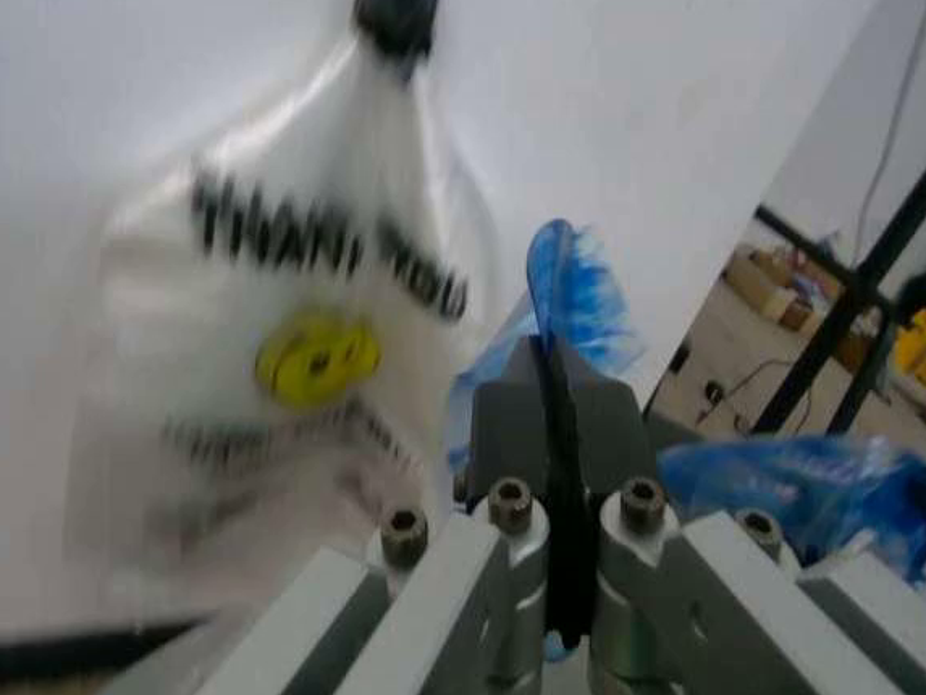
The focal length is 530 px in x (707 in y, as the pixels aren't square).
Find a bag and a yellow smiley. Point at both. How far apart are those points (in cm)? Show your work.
Bag: at (298, 283), depth ≈ 38.1 cm
Yellow smiley: at (319, 354), depth ≈ 41.6 cm
Difference across the image ≈ 3.8 cm
Depth difference = 41.6 - 38.1 = 3.5 cm
Total distance = √(difference across the image² + depth difference²) = √(3.8² + 3.5²) = 5.2 cm
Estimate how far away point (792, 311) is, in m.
3.27
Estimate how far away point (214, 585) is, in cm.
46.7
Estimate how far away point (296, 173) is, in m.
0.35
